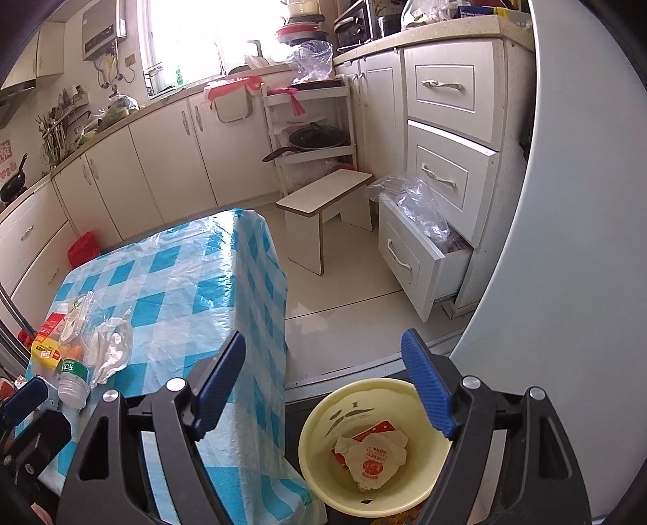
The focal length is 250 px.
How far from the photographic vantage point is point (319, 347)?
69.2cm

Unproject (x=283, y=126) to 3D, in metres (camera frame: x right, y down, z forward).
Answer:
(-0.189, -0.691, 1.032)

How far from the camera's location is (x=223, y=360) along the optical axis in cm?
9.0

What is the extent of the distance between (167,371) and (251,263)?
11.28 inches

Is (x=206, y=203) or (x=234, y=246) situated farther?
(x=206, y=203)

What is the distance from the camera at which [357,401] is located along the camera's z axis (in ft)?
1.267

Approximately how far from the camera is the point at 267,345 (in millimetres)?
421

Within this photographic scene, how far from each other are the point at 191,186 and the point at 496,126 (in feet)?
4.474

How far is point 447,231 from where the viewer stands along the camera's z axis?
1.709ft

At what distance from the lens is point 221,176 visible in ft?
3.889

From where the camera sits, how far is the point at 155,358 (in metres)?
0.214

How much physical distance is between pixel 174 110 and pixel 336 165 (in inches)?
34.51

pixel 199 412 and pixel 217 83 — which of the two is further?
pixel 217 83

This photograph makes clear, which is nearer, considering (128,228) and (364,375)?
(364,375)

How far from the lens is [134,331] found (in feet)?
0.802

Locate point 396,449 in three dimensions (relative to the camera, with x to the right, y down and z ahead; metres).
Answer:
(0.152, 0.371, 0.405)

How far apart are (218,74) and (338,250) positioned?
1.389 m

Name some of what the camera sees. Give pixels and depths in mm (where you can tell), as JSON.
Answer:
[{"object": "yellow bin", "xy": [324, 481]}, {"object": "crumpled paper wrapper", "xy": [376, 456], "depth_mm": 420}]
